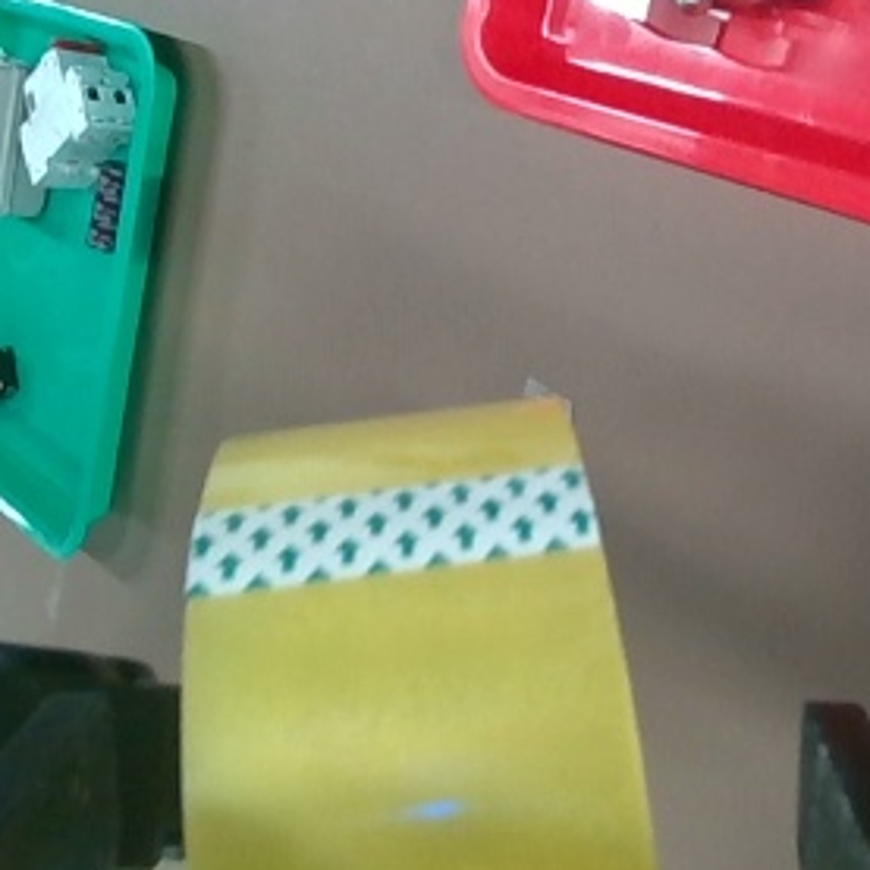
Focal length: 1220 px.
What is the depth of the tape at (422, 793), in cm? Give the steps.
True span ≈ 5.8 cm
Opposite edges: (182, 749), (636, 717)
Apparent span = √((636 - 182)² + (749 - 717)²) = 455 px
Depth = focal length · true span / apparent span = 1220 · 5.8 / 455 = 15.6 cm
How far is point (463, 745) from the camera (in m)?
0.152
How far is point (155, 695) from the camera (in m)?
0.223
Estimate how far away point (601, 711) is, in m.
0.153
